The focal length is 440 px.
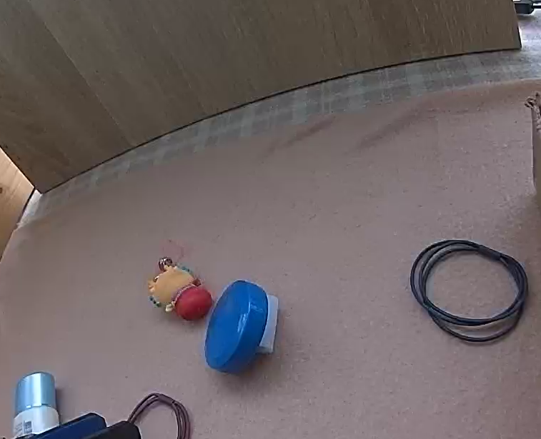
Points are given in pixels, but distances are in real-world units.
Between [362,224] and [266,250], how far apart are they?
0.06 metres

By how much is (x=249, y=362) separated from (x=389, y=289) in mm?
81

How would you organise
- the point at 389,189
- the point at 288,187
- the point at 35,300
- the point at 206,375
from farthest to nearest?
1. the point at 35,300
2. the point at 288,187
3. the point at 389,189
4. the point at 206,375

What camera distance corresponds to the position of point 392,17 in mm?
318

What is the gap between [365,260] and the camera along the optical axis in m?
0.24

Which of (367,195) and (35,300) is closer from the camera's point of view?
(367,195)

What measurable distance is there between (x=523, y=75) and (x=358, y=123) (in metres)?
0.14

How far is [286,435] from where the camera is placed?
0.641 ft

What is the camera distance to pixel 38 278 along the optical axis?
404 millimetres

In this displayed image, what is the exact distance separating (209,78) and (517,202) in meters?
0.28

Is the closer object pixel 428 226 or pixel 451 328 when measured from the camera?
pixel 451 328

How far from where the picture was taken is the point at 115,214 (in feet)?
1.29

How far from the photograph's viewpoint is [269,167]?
32.5 centimetres

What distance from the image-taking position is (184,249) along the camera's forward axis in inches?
12.35

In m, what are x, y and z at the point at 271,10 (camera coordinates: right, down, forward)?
(0.000, -0.176, 0.336)

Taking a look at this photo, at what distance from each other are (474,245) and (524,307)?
0.04m

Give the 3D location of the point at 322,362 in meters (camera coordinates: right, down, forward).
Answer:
(0.026, 0.071, 0.212)

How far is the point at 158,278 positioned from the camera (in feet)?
0.93

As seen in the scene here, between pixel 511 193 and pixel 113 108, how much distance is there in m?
0.37

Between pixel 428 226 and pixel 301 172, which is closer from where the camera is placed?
pixel 428 226

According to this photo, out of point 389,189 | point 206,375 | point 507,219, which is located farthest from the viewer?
point 389,189

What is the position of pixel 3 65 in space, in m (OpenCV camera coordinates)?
(-0.283, -0.190, 0.400)

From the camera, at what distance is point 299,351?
0.22m
